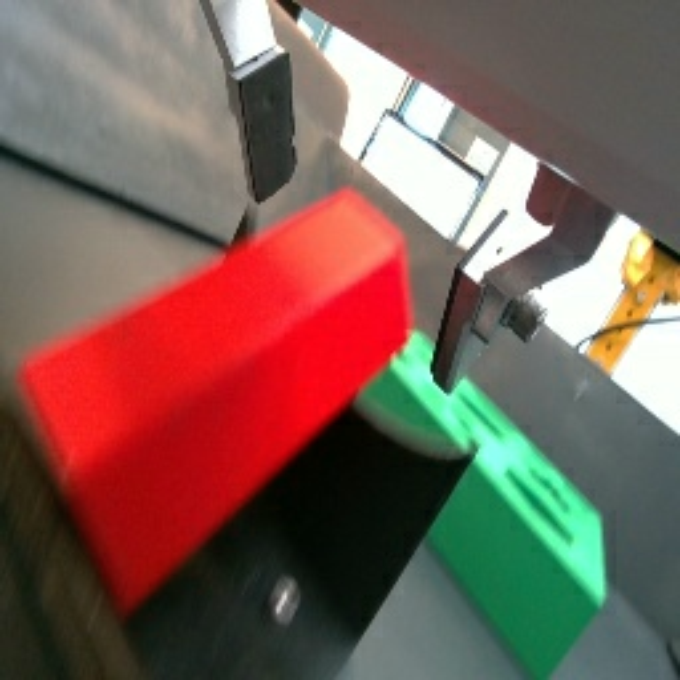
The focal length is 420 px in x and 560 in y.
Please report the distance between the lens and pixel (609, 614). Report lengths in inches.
about 14.9 inches
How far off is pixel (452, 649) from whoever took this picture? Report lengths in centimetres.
about 19.3 centimetres
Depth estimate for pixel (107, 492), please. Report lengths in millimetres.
about 77 millimetres
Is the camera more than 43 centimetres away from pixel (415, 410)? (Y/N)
N
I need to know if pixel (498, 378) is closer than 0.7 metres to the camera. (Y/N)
Y
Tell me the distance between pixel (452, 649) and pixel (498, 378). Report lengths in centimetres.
about 38.2 centimetres
